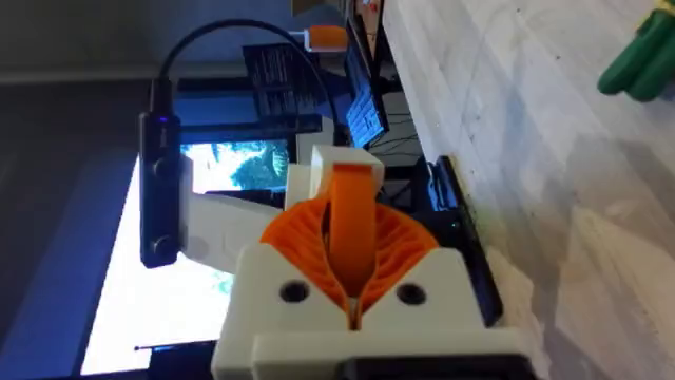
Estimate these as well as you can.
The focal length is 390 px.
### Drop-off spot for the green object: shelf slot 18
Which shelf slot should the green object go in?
Shelf slot 18

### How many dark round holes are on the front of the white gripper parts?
There are two dark round holes.

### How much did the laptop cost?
I can't tell the laptop's price from a photo.

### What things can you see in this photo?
I can see an orange and white gripper, a black device with a cable, a lit laptop, a bright window, a pale wooden table and a green object at the edge.

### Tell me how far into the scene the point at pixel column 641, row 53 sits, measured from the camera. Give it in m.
0.17 metres

